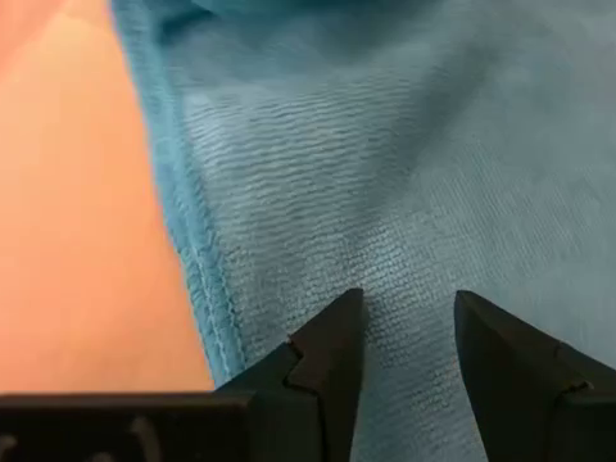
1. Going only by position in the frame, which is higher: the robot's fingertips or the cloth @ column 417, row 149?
The cloth @ column 417, row 149.
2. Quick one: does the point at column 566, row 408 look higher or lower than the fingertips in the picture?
Lower.
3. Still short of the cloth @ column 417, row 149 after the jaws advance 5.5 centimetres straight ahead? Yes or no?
No.
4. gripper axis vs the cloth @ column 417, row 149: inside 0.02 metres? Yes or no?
No.
